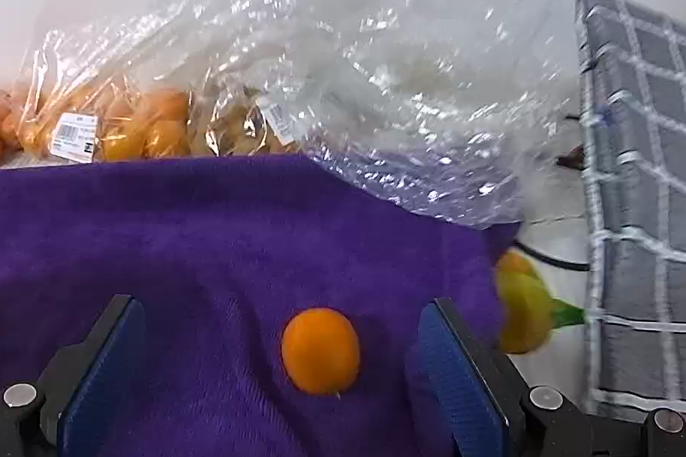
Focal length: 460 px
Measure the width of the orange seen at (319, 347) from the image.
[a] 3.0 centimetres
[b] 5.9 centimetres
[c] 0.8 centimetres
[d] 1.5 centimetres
a
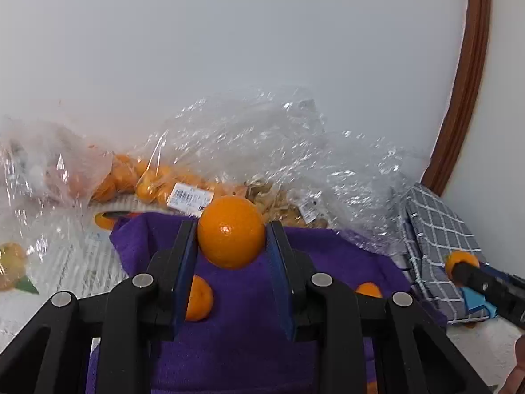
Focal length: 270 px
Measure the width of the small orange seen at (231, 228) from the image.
2.8 centimetres.
